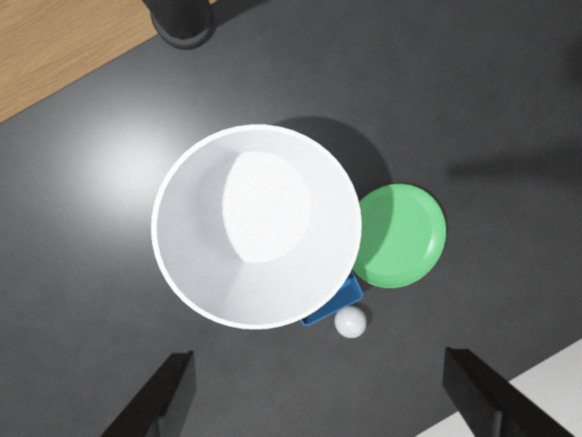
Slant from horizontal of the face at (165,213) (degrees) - 83 degrees
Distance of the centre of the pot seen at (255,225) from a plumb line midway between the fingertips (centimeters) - 3 centimetres
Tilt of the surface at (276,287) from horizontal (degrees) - 81 degrees
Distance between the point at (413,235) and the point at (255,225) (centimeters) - 29 centimetres
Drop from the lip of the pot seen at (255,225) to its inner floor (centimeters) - 17 centimetres
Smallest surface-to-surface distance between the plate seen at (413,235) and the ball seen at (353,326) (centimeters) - 5 centimetres
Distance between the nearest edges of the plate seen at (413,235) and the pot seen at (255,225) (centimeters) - 5 centimetres
